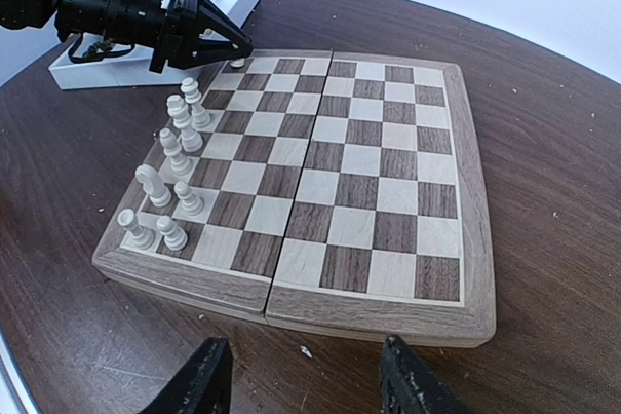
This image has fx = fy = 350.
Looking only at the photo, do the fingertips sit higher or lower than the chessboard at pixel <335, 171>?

The fingertips are lower in the photo.

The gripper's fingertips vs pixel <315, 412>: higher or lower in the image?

The gripper's fingertips are higher in the image.

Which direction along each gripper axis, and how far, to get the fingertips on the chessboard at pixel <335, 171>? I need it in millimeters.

It's 26 millimeters right, 21 millimeters down and 178 millimeters forward.

